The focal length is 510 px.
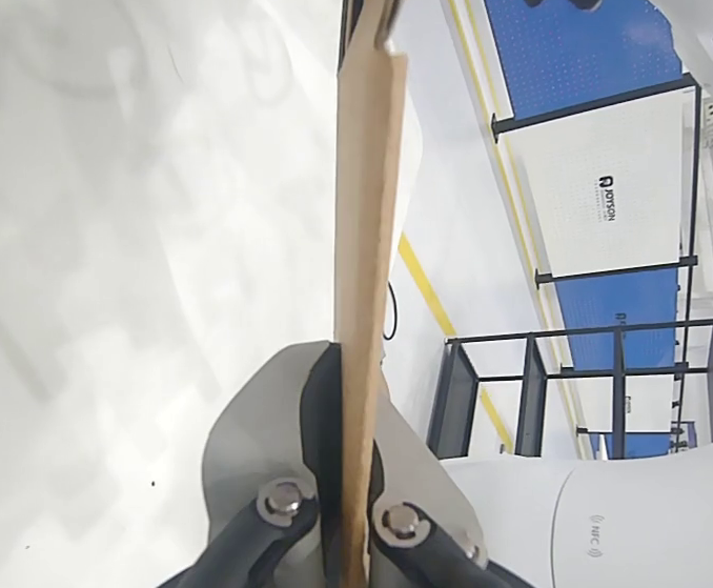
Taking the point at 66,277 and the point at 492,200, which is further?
the point at 492,200

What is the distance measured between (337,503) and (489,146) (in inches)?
135.77

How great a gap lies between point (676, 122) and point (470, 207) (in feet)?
4.61

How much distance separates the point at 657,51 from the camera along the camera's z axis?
2.92m

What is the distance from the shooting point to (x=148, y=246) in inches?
11.00

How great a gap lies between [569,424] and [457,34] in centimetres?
320.3

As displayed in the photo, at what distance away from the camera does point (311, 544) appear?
8.3 cm

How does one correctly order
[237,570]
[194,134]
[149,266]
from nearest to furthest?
[237,570], [149,266], [194,134]

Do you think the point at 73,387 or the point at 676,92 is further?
the point at 676,92

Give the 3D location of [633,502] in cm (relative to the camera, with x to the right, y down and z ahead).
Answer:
(25.1, 18.5, 42.6)

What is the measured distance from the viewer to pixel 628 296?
13.068 feet

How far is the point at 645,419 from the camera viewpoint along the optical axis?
4407mm

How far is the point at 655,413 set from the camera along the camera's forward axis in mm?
4334

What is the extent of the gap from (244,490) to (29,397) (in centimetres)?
16.2

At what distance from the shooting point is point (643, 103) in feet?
10.27

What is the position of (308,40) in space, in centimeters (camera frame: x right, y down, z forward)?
(-4.0, -20.9, 45.7)

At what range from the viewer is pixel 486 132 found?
3.31 metres
